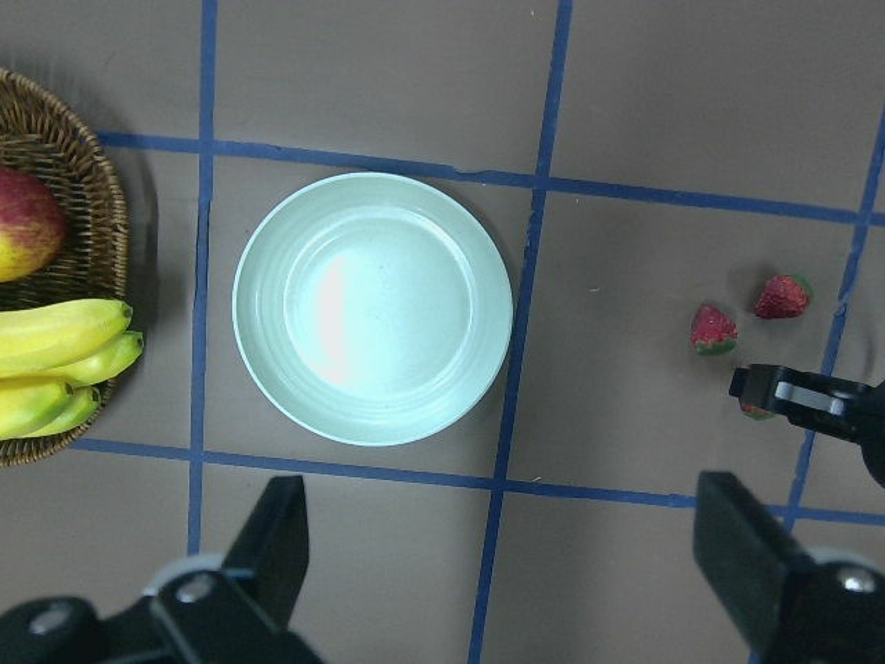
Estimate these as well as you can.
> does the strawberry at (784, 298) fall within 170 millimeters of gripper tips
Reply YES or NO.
NO
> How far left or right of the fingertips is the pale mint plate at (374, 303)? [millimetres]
left: 76
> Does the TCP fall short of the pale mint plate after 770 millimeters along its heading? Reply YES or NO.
NO
